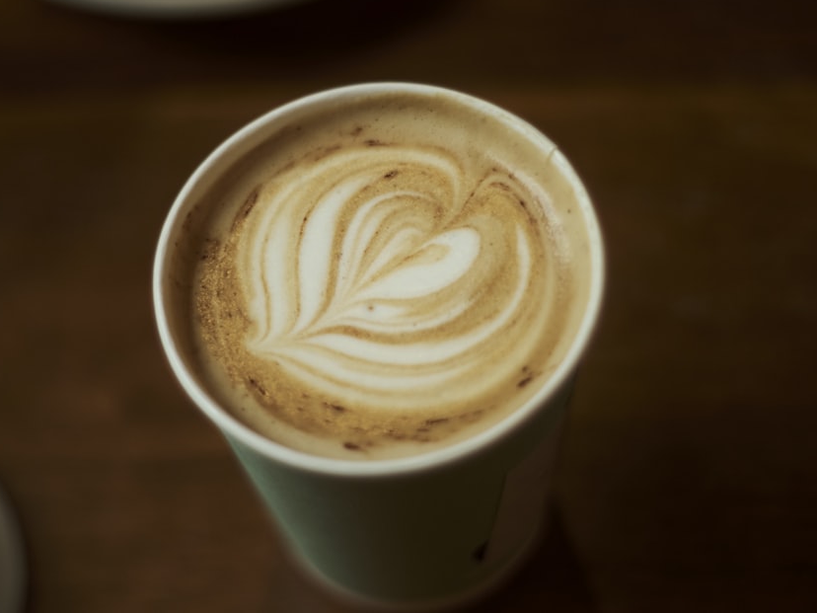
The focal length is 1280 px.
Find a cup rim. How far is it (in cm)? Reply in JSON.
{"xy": [405, 461], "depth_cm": 23.5}
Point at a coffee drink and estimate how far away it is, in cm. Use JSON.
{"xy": [387, 273], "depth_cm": 27.2}
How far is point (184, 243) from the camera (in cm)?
27.2
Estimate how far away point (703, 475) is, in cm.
33.5
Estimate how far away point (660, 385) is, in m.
0.35
